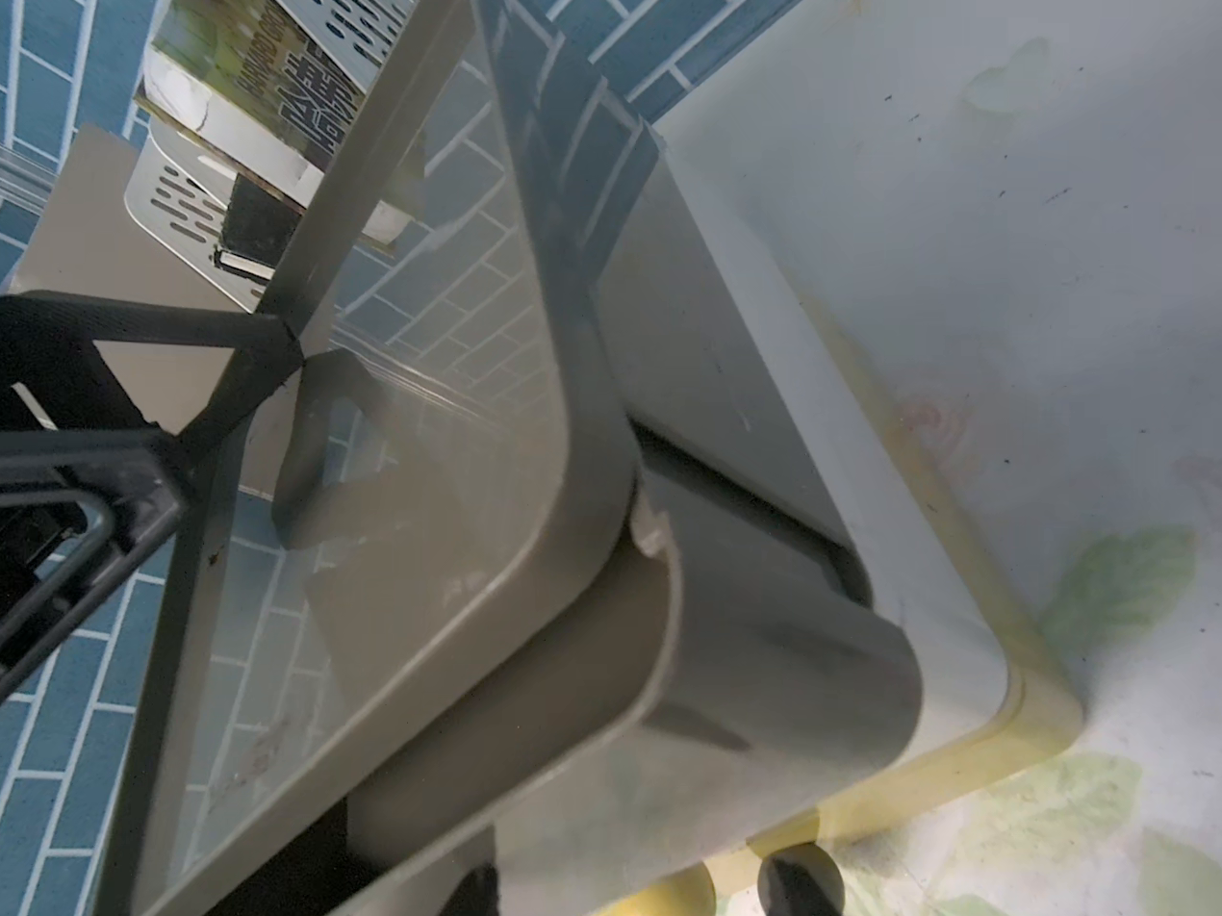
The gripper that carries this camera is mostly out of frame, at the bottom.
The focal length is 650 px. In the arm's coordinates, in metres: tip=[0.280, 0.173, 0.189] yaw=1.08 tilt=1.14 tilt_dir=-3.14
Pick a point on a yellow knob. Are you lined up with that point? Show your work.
Yellow knob: pixel (669, 914)
Where the gripper would land if lowered vertically: (1030, 887)
Error right in the image ≈ -0.057 m
Error up in the image ≈ -0.006 m
Image right, in the arm's axes = (cos(yaw), sin(yaw)) = (cos(1.08), sin(1.08)) = (0.471, 0.882)
Image up, in the arm's axes = (-sin(yaw), cos(yaw)) = (-0.882, 0.471)
Move = error right × image right + error up × image up = -0.057 × (0.471, 0.882) + (-0.006) × (-0.882, 0.471) = (-0.022, -0.053) m
New position = tip + move = (0.280, 0.173) + (-0.022, -0.053) = (0.258, 0.120) m
Distance to move = √((-0.022)² + (-0.053)²) = 0.057 m
Lined up (within 0.02 m)? 0.057 ≥ 0.02, so no
